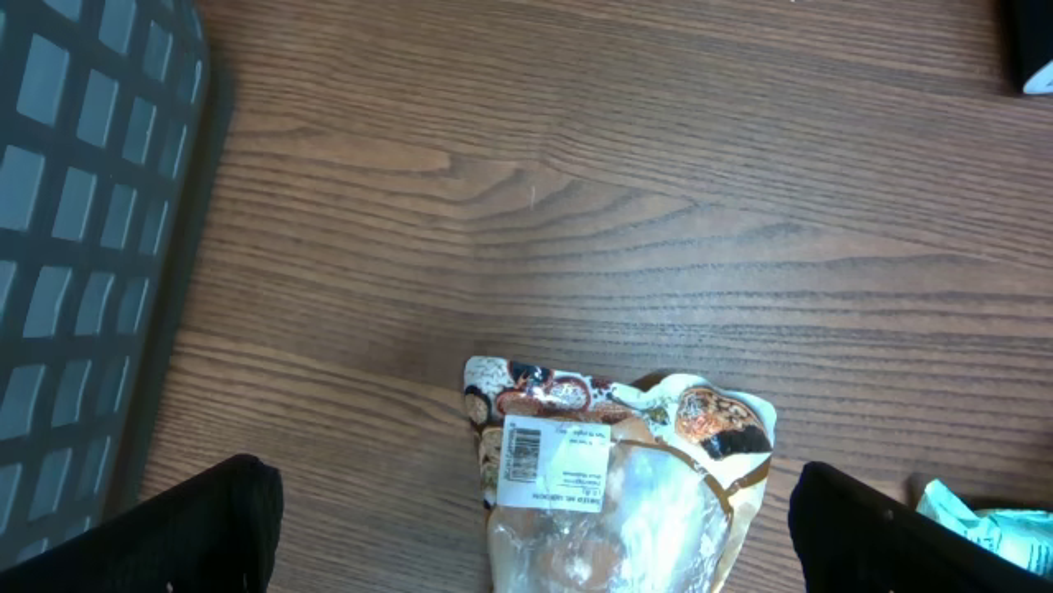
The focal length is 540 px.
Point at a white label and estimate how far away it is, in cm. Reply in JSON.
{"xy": [553, 452], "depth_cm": 24.2}
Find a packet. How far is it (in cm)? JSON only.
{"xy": [622, 468], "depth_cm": 24.6}
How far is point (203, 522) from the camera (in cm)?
7.7
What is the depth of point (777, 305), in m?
0.275
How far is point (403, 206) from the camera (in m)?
0.287
